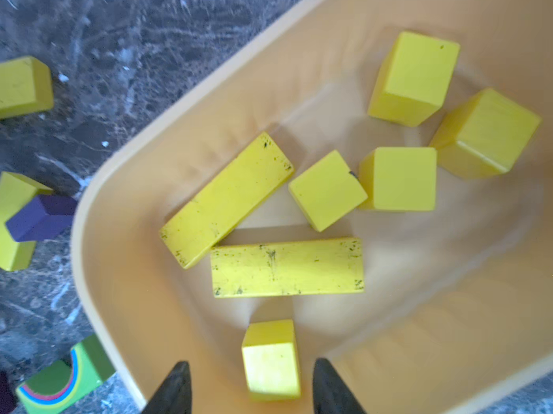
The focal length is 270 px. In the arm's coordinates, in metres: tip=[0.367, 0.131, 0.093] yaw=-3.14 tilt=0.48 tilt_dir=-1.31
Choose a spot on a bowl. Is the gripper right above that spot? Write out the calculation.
Bowl: at (119, 296)
Spot straight below the gripper: (269, 305)
Error right in the picture ~ -0.073 m
Error up in the picture ~ 0.015 m
Picture right, in the arm's axes = (cos(yaw), sin(yaw)) = (cos(-3.14), sin(-3.14)) = (-1.000, -0.002)
Picture up, in the arm's axes = (-sin(yaw), cos(yaw)) = (0.002, -1.000)
Move = error right * picture right + error up * picture up = -0.073 * (-1.000, -0.002) + 0.015 * (0.002, -1.000) = (0.073, -0.015) m
New position = tip + move = (0.367, 0.131) + (0.073, -0.015) = (0.440, 0.116) m
Length of the move = sqrt(0.073**2 + (-0.015)**2) = 0.075 m
Lined up (within 0.02 m)? 0.075 >= 0.02, so no
